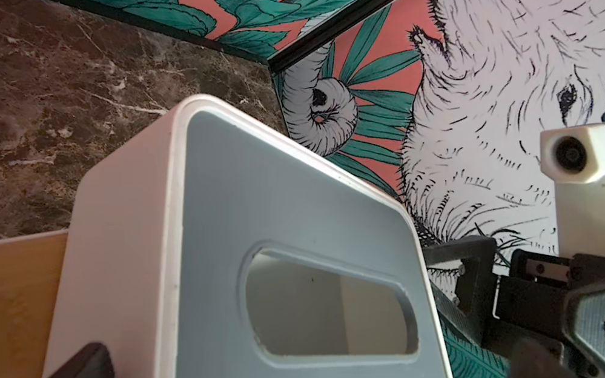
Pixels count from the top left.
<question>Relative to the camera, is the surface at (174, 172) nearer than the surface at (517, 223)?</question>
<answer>yes</answer>
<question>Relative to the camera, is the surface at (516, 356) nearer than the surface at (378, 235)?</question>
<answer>yes</answer>
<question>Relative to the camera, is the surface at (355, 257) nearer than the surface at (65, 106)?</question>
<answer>yes</answer>
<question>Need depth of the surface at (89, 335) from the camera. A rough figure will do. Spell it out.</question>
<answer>eleven centimetres</answer>
